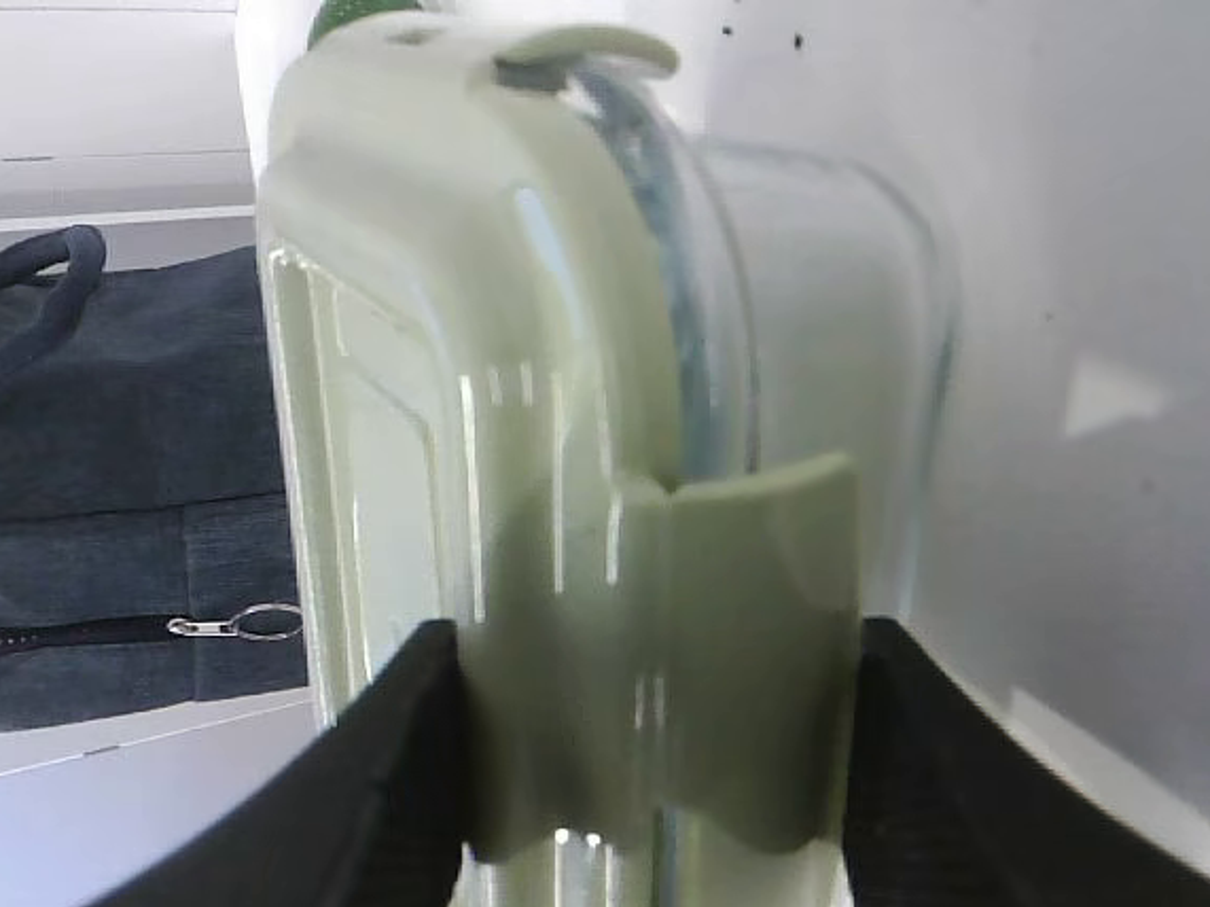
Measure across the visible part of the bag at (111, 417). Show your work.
Actual size ≈ 19.7 cm
Edge pixels: (91, 230), (144, 708)
Size in the image = √((144 − 91)² + (708 − 230)²) = 481 px
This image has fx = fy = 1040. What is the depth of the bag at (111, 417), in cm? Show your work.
Depth = focal length × actual size ÷ size in the image = 1040 × 19.7 ÷ 481 = 42.6 cm
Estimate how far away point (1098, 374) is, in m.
0.10
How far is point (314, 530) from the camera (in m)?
0.16
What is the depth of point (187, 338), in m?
0.45
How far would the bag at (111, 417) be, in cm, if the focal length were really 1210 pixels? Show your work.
Depth = focal length × actual size ÷ size in the image = 1210 × 19.7 ÷ 481 = 49.6 cm
